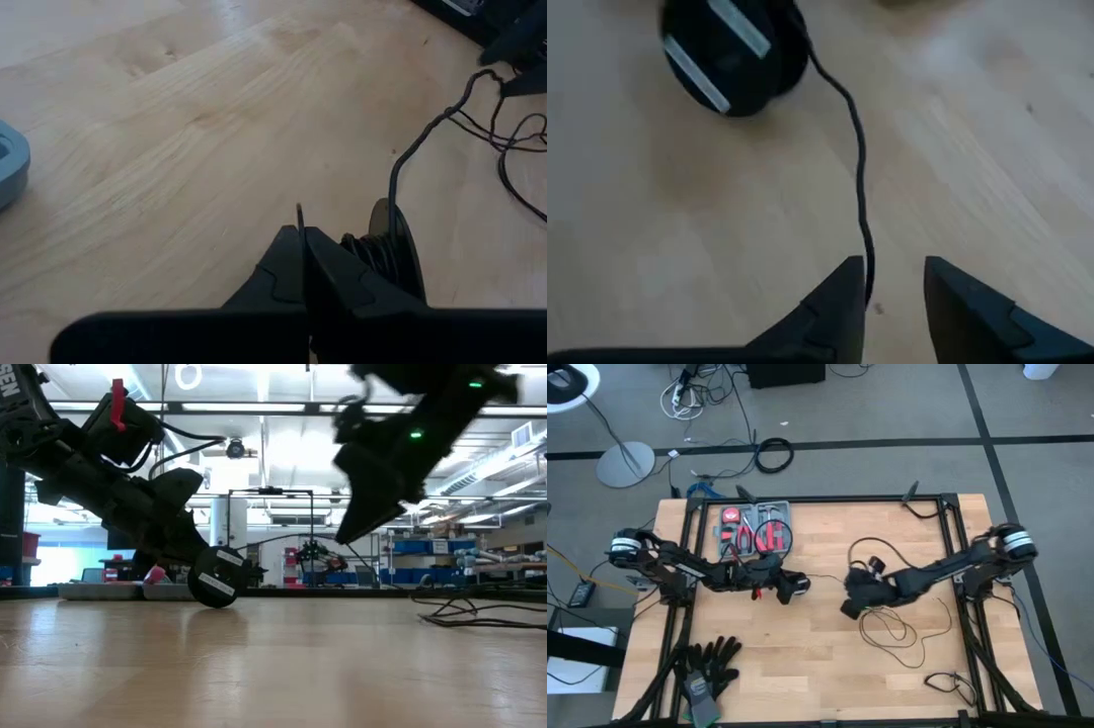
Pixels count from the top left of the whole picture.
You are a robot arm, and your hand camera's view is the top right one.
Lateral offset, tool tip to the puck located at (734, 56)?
I'd say 0.070 meters to the left.

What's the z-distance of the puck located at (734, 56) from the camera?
I'd say 0.176 meters.

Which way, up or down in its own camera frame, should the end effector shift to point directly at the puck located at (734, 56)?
Up, in its own frame.

